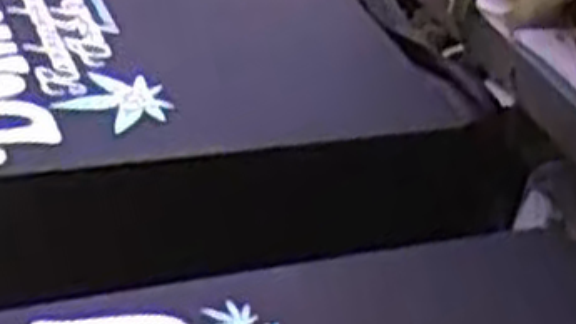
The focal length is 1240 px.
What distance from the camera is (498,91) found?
51.41 inches

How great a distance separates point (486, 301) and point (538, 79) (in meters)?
0.337

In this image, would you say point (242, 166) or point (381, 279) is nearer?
point (381, 279)

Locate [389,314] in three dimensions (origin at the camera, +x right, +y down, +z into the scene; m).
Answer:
(0.082, 0.123, 1.000)

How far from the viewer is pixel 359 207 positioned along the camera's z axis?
125.3cm

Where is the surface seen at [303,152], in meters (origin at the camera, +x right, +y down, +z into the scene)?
(0.014, -0.009, 1.150)

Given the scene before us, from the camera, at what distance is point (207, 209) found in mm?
1157

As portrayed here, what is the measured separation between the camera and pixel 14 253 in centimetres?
114.4

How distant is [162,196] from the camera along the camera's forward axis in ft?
3.659

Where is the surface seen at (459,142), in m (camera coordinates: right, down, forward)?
(0.177, -0.019, 1.268)

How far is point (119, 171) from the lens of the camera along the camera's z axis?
1068mm

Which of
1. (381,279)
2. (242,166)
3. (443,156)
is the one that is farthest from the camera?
(443,156)

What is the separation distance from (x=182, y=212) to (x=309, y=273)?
0.230m

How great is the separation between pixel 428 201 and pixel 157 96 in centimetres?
31.3

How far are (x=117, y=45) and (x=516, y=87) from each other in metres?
0.417

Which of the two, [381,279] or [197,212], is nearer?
[381,279]

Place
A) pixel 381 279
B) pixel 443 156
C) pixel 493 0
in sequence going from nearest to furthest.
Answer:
pixel 381 279 < pixel 443 156 < pixel 493 0

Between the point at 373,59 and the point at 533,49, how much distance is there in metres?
0.195

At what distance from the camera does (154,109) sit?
113.5 cm

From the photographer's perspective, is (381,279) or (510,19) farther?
(510,19)

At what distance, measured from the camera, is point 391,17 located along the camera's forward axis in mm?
1587

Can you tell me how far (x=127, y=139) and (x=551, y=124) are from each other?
0.435 meters

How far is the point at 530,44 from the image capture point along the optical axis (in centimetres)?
133.9
